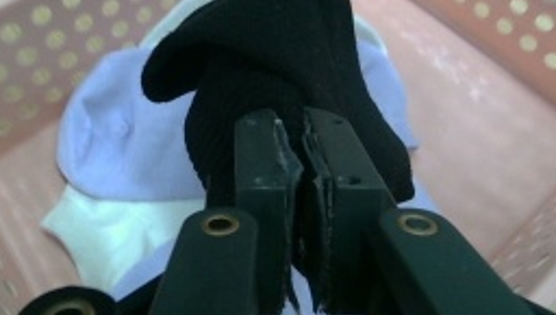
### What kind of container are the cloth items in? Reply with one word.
Basket

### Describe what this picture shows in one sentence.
A dark two-jawed gripper is at a black knitted item that looks like a sock, above lavender and white socks in a pink basket with holes in its sides.

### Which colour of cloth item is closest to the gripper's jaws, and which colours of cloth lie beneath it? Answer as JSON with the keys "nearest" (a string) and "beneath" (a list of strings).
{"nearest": "black", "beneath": ["lavender", "white"]}

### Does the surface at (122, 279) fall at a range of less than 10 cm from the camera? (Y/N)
N

